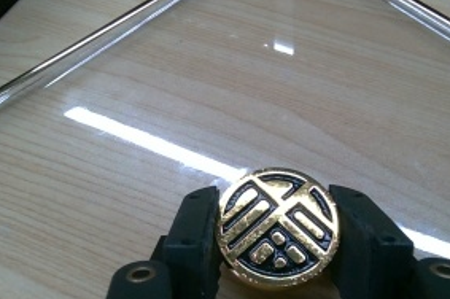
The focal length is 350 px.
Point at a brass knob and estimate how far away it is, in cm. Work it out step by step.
Pixel: (279, 215)
Edges: (277, 169), (277, 288)
Span in the image = 288 − 169 = 119 px
True span ≈ 3.0 cm
Depth = focal length × true span / span in the image = 350 × 3.0 / 119 = 8.8 cm
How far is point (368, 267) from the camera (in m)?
0.07
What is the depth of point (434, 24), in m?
0.16
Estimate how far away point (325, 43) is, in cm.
15.5
